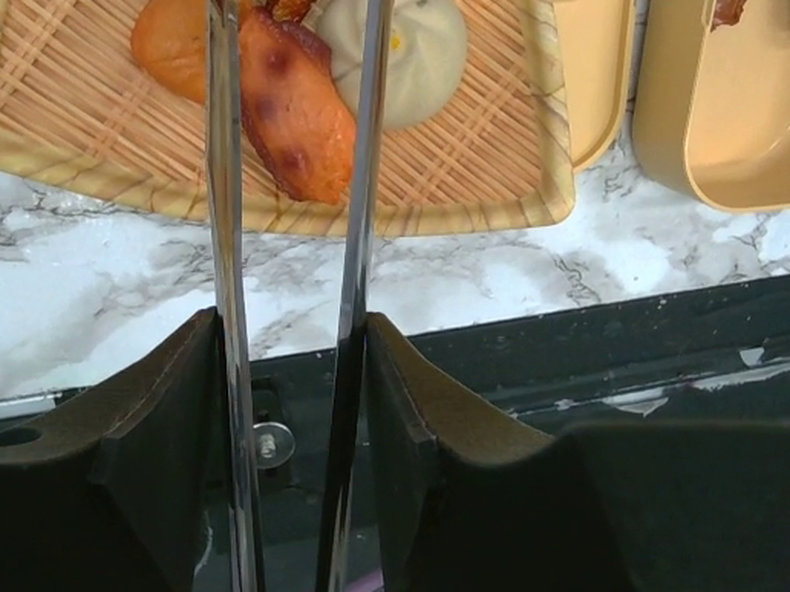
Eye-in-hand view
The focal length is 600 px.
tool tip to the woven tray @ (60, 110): 0.138 m
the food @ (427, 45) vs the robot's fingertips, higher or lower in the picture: higher
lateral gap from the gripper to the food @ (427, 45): 0.046 m to the right
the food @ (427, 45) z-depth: 0.218 m
